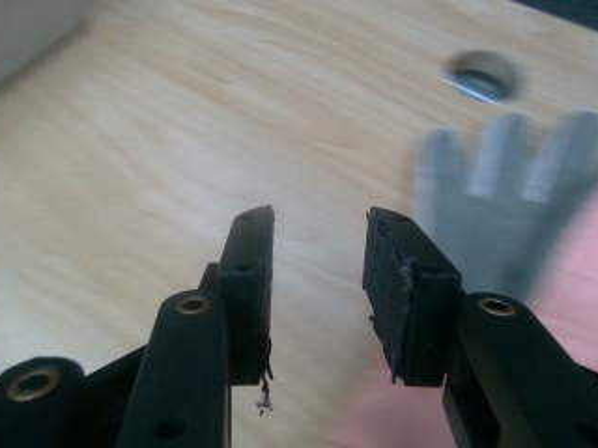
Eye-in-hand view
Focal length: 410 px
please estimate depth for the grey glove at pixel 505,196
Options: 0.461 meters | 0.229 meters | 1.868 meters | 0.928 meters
0.229 meters
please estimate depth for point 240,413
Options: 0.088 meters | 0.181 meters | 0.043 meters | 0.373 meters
0.181 meters
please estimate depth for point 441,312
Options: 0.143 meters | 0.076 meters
0.076 meters
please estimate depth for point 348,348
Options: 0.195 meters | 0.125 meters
0.195 meters
